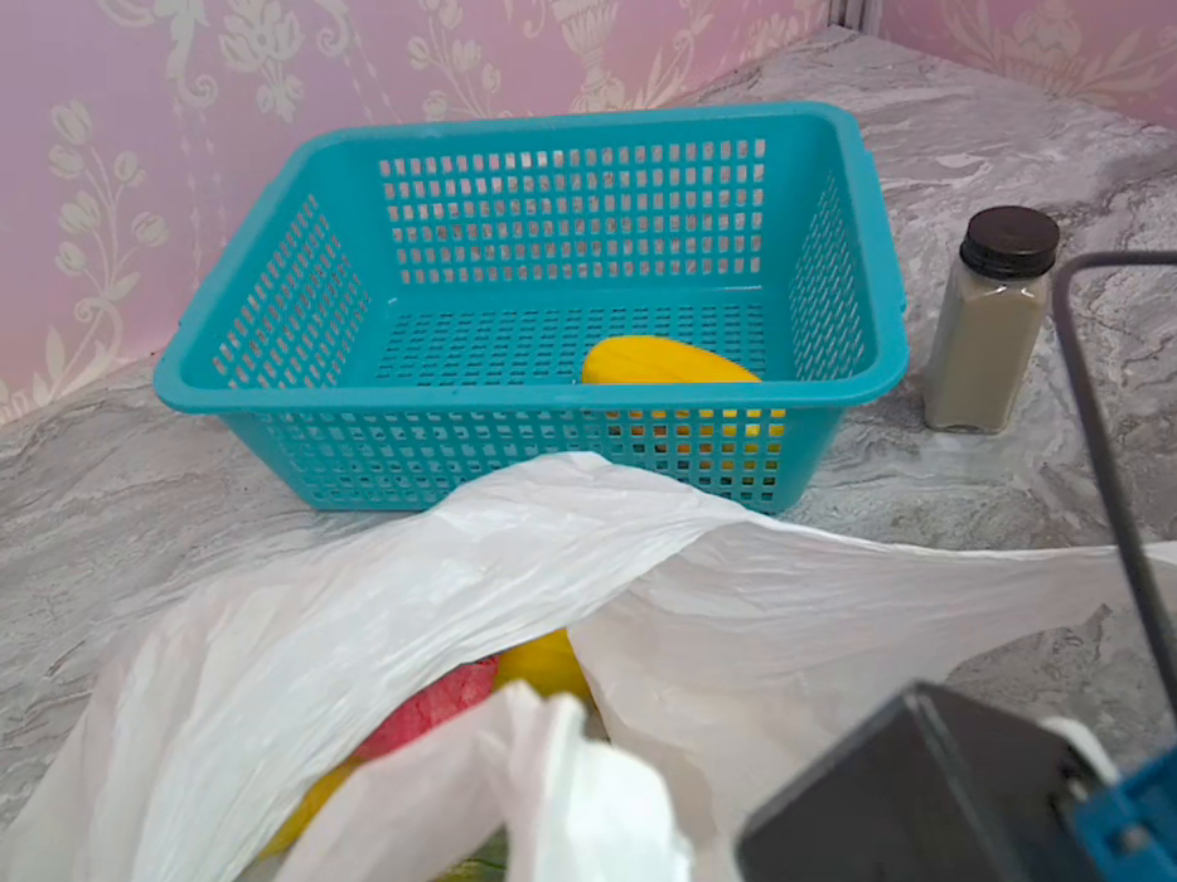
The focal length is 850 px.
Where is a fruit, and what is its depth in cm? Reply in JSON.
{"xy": [638, 357], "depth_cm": 46.6}
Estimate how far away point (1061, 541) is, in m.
0.425
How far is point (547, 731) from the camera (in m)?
0.085
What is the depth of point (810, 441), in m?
0.390
